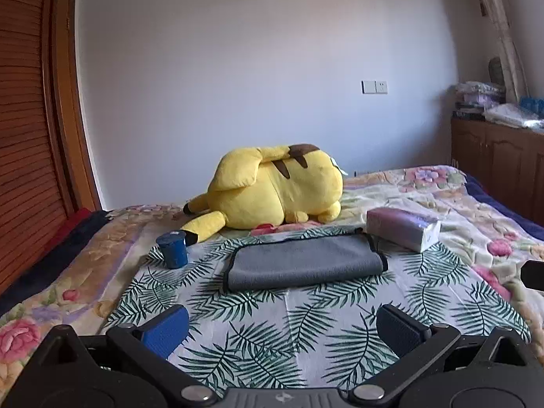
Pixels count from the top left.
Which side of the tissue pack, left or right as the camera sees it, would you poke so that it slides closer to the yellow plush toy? Right
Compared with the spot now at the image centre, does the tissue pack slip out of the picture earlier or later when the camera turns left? Earlier
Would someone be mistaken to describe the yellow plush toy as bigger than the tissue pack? No
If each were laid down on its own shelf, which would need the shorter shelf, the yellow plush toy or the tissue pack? The tissue pack
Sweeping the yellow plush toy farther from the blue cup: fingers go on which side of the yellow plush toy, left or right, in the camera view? Left
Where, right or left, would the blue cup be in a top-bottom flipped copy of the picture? Left
